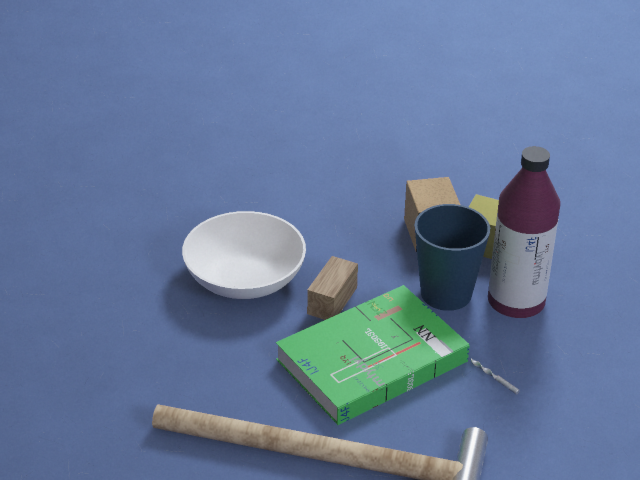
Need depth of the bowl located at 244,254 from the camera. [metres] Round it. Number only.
1.6
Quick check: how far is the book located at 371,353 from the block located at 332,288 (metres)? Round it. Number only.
0.1
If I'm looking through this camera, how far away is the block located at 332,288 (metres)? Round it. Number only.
1.5
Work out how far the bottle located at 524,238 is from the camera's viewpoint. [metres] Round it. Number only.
1.5
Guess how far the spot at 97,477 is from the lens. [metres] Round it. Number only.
1.4
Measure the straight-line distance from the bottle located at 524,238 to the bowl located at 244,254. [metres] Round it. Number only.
0.3
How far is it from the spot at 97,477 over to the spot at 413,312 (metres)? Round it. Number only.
0.4
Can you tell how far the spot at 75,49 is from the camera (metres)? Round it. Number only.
2.0
